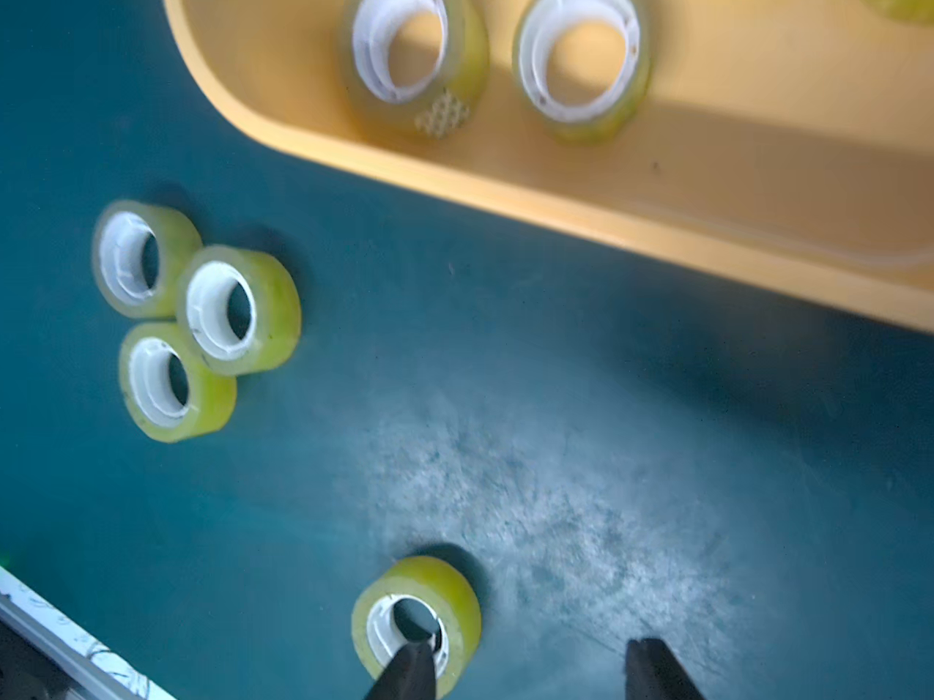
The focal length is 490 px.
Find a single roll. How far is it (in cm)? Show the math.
Location: (423, 589)
Opposite edges: (355, 603), (480, 641)
Size in the image = sqrt((480 - 355)**2 + (641 - 603)**2) = 131 px
Actual size ~ 5.2 cm
Distance = focal length * actual size / size in the image = 490 * 5.2 / 131 = 19.5 cm
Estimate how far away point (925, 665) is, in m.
0.16
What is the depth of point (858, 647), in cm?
16.1
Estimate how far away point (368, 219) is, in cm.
19.4
